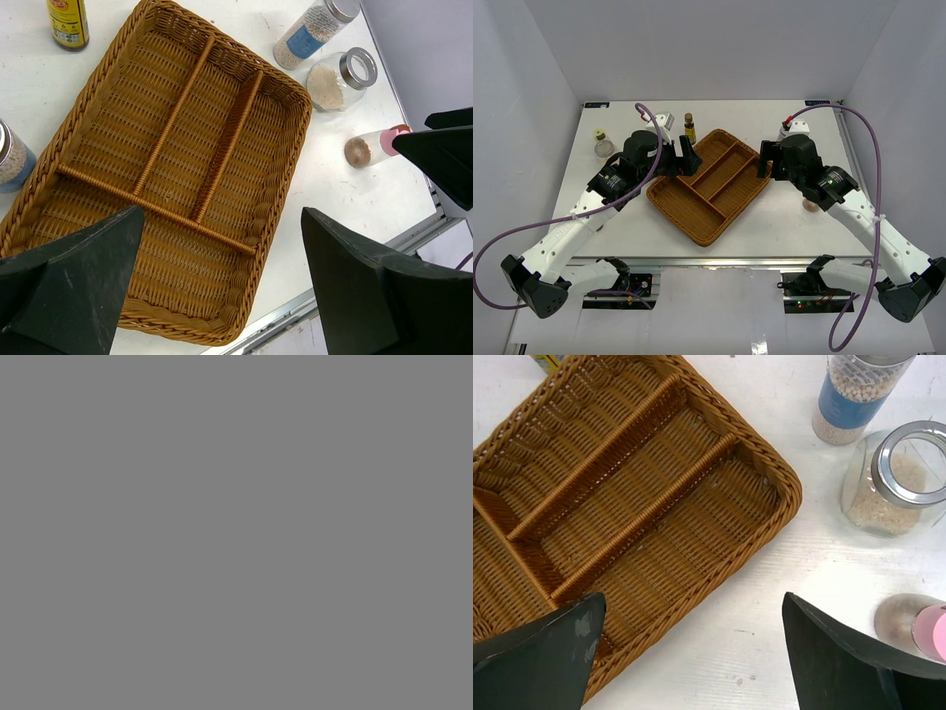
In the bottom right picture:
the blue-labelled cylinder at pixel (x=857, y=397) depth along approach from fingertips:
8.0 inches
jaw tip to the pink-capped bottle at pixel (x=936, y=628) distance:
8.1 inches
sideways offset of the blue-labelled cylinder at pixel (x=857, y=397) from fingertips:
right 5.1 inches
